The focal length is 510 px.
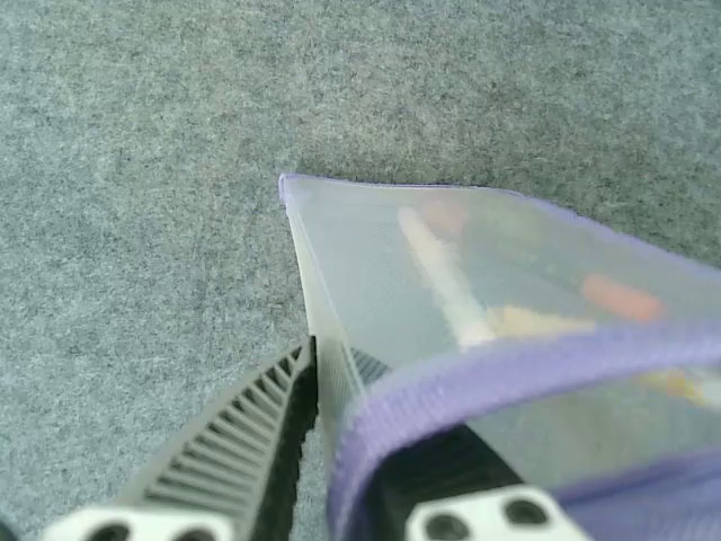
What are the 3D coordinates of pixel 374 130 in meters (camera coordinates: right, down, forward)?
(0.009, -0.080, 0.289)

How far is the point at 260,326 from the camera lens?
280 millimetres

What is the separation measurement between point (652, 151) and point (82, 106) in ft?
1.062

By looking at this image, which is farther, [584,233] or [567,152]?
[567,152]

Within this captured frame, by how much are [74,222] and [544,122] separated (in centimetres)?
26.8

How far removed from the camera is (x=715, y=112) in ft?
0.988

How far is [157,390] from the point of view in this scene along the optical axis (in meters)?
0.275

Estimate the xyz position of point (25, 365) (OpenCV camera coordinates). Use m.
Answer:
(-0.177, 0.051, 0.271)

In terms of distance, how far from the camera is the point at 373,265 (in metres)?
0.226

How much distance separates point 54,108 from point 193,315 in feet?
0.446

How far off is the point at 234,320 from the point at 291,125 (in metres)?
0.113

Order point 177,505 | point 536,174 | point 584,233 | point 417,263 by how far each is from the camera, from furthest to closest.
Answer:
1. point 536,174
2. point 584,233
3. point 417,263
4. point 177,505

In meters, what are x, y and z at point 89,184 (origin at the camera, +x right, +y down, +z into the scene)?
(-0.146, -0.047, 0.278)

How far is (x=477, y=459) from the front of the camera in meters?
0.090

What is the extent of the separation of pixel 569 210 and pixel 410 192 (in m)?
0.093

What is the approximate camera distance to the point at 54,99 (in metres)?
0.279

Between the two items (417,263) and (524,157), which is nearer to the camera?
(417,263)

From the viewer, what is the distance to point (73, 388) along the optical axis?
0.272 metres

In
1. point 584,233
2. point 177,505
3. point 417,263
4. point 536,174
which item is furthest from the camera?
point 536,174

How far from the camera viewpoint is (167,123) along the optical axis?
0.925 ft

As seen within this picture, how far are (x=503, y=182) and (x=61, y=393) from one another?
268 mm

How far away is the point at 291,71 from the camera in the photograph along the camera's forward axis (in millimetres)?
287

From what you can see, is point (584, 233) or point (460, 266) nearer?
point (460, 266)
